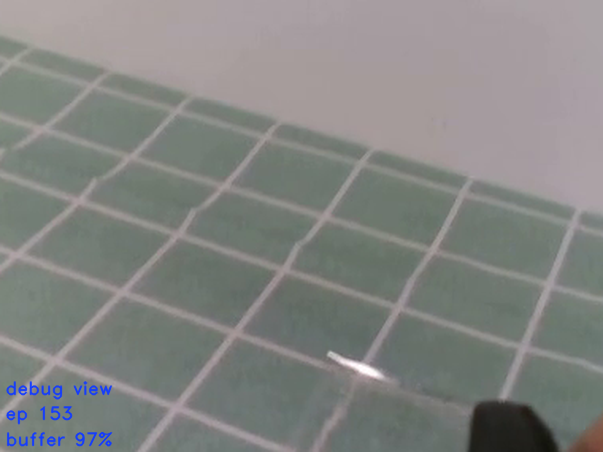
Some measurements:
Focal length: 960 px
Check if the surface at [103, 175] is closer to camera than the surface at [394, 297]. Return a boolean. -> False
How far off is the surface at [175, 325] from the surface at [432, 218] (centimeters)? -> 12cm
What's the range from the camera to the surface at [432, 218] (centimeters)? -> 40cm
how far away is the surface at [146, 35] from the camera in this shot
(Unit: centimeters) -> 46cm
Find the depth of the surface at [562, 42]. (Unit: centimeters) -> 37cm
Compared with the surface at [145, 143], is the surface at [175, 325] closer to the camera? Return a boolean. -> True
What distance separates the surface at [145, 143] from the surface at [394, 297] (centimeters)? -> 14cm
